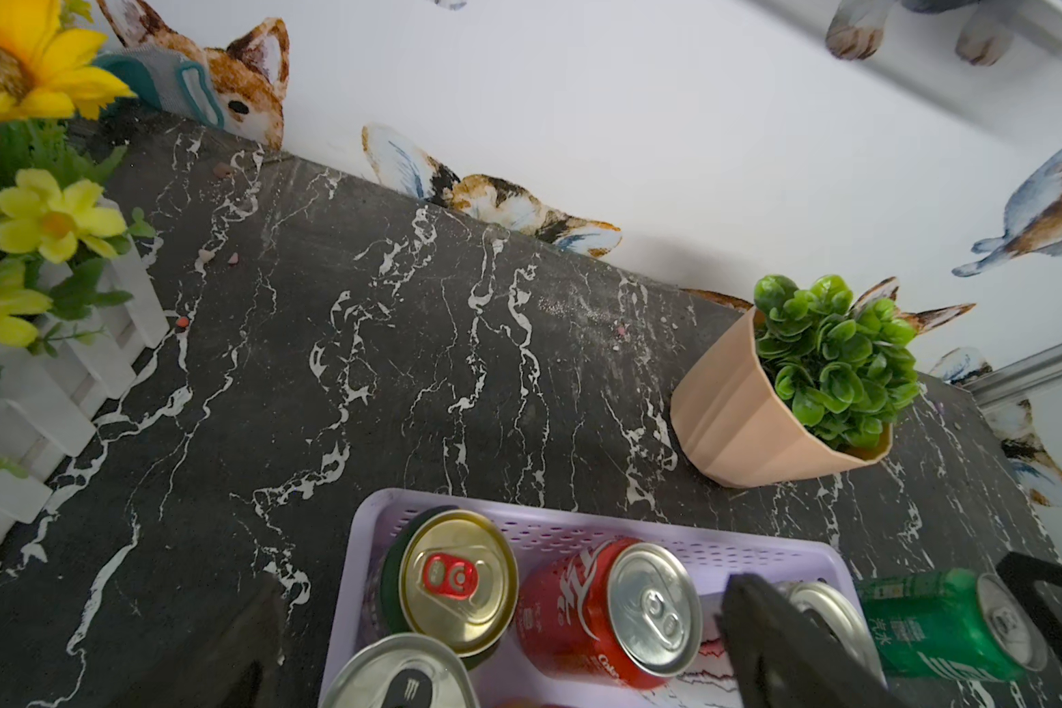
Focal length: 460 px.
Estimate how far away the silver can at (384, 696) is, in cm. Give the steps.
Physical size ~ 5.2 cm
Opposite edges: (324, 696), (476, 696)
Size in the image = 476 - 324 = 152 px
Depth = focal length * physical size / size in the image = 460 * 5.2 / 152 = 15.7 cm
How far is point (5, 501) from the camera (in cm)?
22.4
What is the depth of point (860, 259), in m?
0.528
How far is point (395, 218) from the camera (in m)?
0.446
